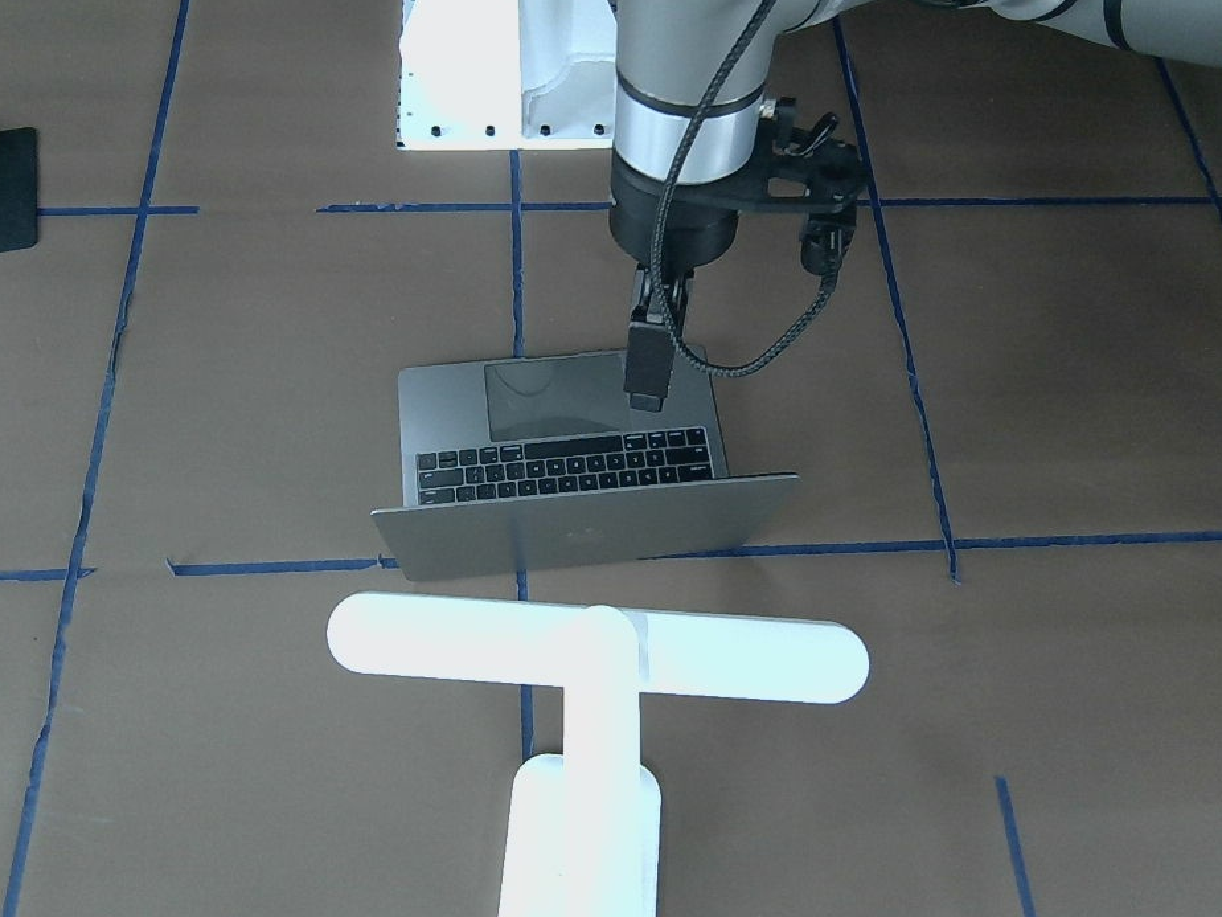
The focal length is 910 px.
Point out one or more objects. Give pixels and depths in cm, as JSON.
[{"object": "white desk lamp", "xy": [582, 835], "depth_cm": 42.2}]
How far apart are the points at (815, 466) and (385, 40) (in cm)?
70.9
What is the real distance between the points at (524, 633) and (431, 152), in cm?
70.7
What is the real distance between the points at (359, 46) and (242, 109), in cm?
15.8
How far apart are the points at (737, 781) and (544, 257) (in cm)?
55.1
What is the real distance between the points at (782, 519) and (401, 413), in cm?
37.8
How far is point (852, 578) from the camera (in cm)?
84.3
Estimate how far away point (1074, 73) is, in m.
1.123
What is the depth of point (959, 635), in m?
0.822
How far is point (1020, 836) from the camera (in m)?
0.755
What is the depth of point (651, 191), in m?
0.485
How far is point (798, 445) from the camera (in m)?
0.894
